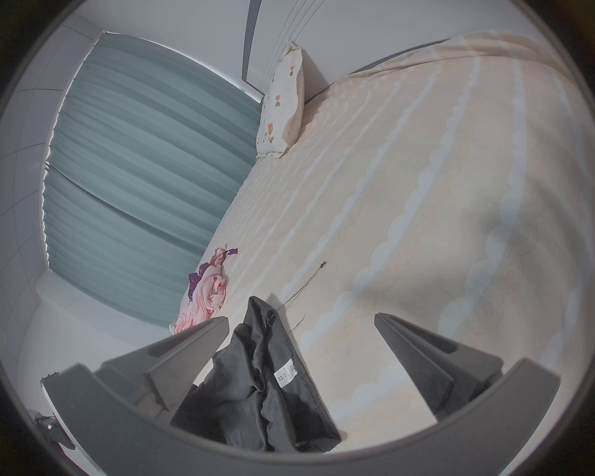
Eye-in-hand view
How far from the surface at (210, 275) is the surface at (306, 147)?
=> about 47.1 centimetres
Quick one: the surface at (210, 275) or the surface at (164, 300), which is farther out from the camera?
=> the surface at (164, 300)
Depth order question: does the surface at (302, 380) come after the surface at (306, 147) going away from the camera?
=> no
How far into the scene is the surface at (244, 305), counting from the camera?
=> about 29.6 centimetres
Which of the two, the surface at (334, 152) or the surface at (323, 116), is further from the camera?
=> the surface at (323, 116)
